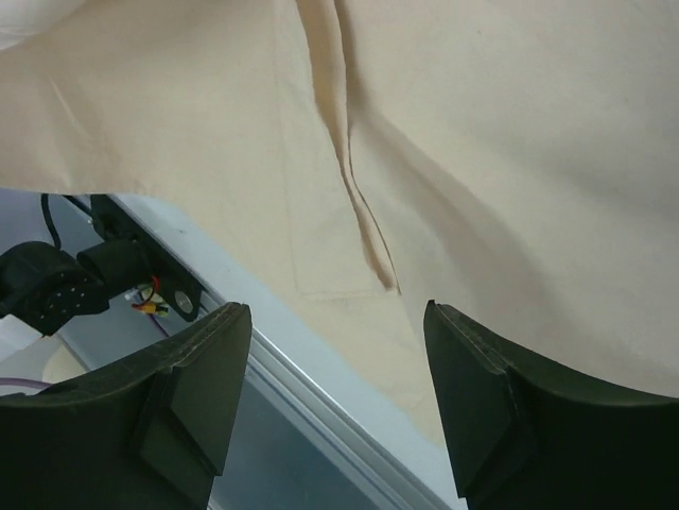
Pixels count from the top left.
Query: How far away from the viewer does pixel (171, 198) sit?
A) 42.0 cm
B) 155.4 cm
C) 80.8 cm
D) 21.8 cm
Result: A
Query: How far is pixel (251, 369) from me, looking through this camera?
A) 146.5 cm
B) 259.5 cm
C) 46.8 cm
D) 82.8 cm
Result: C
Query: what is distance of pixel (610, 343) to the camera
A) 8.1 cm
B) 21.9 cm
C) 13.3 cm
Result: B
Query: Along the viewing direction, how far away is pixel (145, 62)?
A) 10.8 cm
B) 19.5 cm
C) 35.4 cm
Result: C
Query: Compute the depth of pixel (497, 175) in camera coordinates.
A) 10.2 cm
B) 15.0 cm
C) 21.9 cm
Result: C
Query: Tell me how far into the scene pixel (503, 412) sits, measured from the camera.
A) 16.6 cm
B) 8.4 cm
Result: B
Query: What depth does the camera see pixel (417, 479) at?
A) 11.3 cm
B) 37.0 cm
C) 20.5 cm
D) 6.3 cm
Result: B
